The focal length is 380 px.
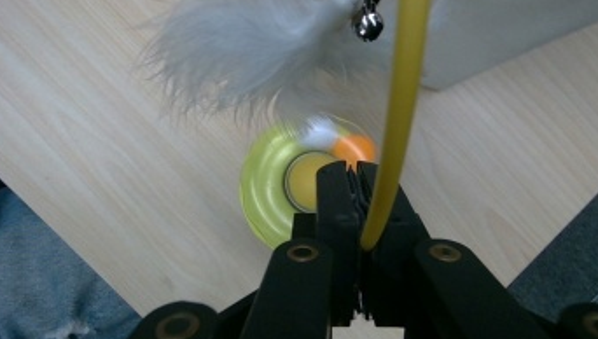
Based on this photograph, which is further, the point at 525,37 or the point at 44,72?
the point at 44,72

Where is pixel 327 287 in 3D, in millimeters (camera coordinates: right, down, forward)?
(5, 20, 65)

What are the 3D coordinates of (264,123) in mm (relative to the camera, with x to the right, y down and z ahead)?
(-26, -36, 296)

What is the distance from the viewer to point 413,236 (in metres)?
0.079

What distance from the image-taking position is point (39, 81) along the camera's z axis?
11.44 inches

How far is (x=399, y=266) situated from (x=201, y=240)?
23.8cm

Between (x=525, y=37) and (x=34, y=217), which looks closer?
(x=525, y=37)

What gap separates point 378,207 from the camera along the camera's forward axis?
0.245 ft

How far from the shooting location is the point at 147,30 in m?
0.293

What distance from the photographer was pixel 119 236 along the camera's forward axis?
0.293m

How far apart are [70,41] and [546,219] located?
0.401 meters

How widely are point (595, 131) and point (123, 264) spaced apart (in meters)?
0.396

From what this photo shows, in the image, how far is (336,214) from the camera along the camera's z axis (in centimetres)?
8.6

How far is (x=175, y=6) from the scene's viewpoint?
29.4cm

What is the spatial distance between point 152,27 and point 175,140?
3.47 inches

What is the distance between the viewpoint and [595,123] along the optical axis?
0.999ft

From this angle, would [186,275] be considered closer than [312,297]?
No

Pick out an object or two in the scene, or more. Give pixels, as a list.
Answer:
- dangling white feather (247,49)
